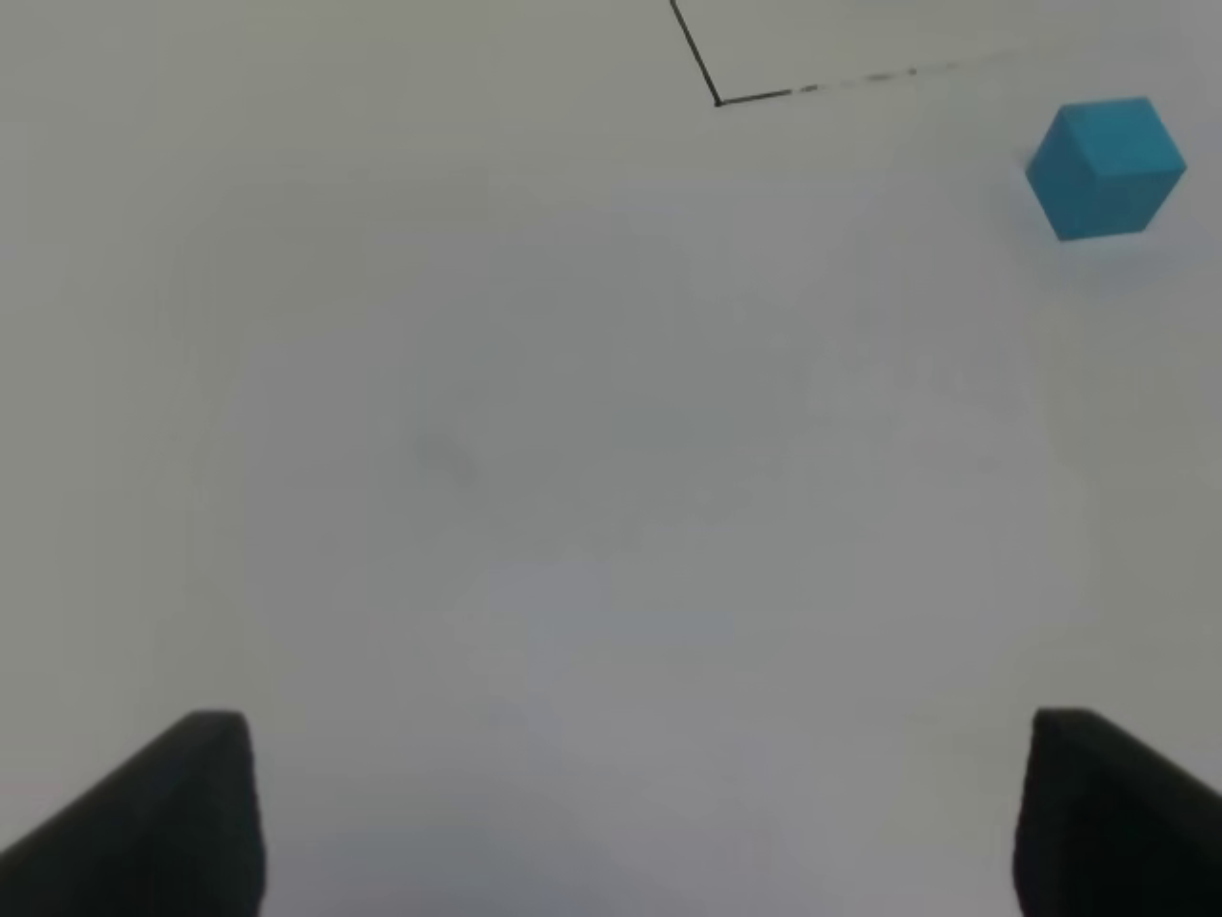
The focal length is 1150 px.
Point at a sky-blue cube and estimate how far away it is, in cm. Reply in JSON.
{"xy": [1104, 170], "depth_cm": 46.1}
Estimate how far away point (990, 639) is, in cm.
39.4
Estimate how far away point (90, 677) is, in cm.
36.4
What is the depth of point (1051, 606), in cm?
40.2
